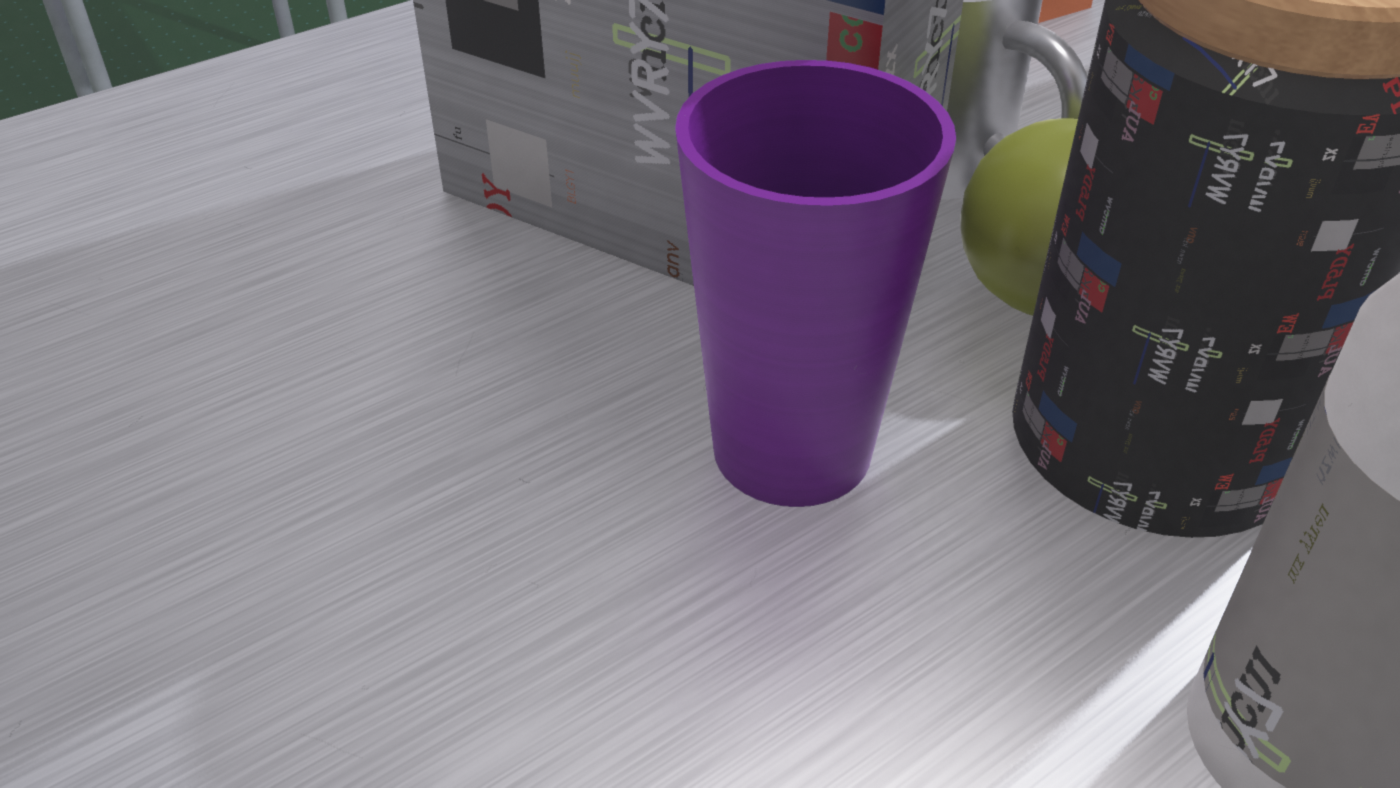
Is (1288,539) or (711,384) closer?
(1288,539)

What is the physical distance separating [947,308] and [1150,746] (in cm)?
16.5

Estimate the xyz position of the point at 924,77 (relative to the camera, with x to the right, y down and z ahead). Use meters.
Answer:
(0.066, -0.093, 0.373)

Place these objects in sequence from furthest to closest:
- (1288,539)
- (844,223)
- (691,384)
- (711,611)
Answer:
(691,384) → (711,611) → (844,223) → (1288,539)

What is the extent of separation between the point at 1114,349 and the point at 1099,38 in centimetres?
7.4

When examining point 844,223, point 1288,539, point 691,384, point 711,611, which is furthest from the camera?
point 691,384

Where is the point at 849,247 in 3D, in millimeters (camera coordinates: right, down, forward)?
(33, -33, 283)

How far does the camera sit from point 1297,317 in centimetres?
28.6

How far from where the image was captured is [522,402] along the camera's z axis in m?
0.383

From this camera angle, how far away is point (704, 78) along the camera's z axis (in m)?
0.371

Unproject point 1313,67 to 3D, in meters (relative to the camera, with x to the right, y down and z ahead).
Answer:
(0.120, -0.064, 0.250)

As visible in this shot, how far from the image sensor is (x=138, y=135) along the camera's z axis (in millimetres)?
497

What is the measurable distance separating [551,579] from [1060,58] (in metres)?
0.234

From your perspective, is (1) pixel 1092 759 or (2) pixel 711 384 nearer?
(1) pixel 1092 759

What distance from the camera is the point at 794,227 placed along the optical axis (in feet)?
0.914

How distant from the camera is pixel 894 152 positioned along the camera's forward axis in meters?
0.321

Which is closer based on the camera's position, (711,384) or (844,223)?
(844,223)

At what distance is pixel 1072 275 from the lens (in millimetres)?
315

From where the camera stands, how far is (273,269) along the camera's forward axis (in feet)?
1.419

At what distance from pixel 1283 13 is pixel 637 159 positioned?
0.207m

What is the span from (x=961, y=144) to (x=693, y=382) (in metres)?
0.140

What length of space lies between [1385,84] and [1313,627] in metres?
0.108

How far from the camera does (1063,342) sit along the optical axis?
1.068 feet
